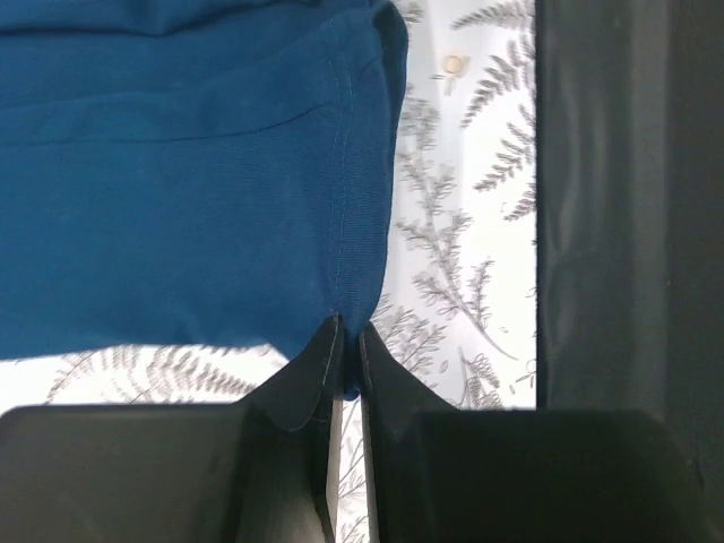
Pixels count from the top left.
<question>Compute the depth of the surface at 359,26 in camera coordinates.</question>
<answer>151 mm, roughly.</answer>
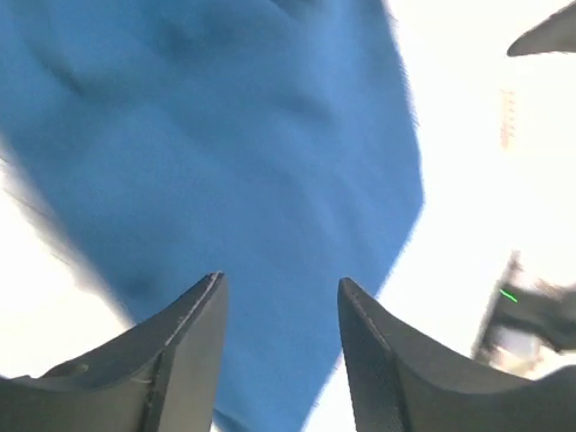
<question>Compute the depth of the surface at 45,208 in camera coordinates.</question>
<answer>139 mm, roughly.</answer>
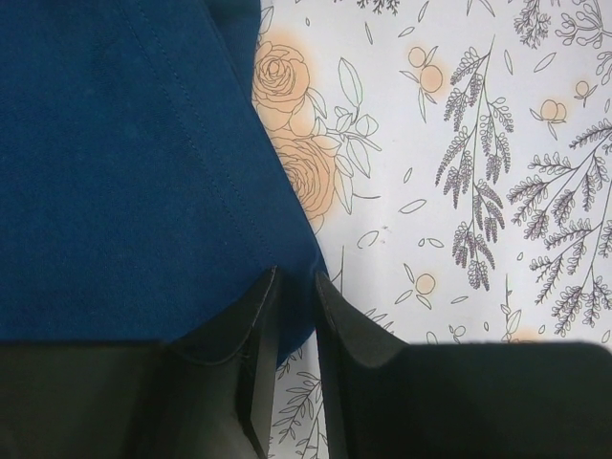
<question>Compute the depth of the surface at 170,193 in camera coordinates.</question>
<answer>140 mm, roughly.</answer>
